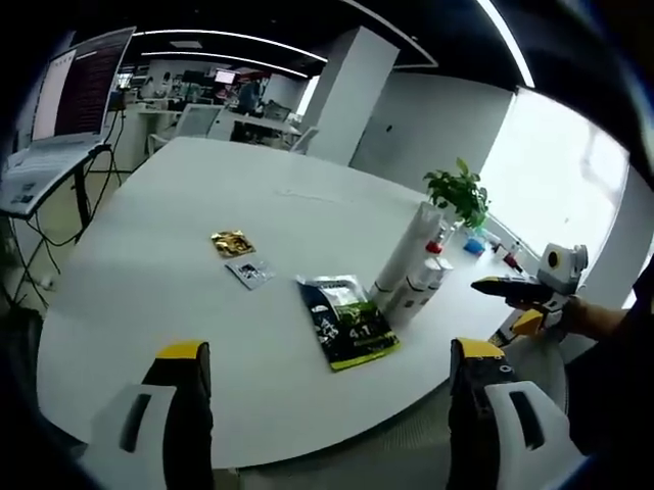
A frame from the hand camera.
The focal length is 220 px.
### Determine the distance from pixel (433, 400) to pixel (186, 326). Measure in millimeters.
365 millimeters.

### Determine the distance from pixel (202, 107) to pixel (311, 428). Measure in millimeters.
1898 millimeters.

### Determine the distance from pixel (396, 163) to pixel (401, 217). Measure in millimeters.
2713 millimeters.

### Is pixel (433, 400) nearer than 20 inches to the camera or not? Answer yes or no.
Yes.

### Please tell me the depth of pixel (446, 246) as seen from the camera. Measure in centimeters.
76.3 centimeters.

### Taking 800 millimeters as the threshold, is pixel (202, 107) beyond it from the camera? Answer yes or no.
Yes.

